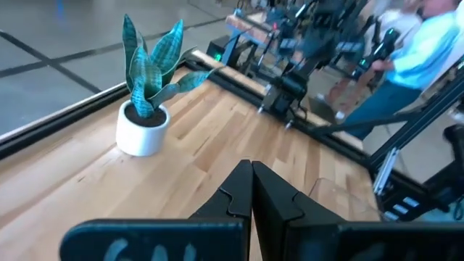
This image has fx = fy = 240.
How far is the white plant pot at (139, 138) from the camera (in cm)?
45.5
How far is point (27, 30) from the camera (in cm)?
207.9
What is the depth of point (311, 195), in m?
0.575
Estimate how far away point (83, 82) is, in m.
1.859
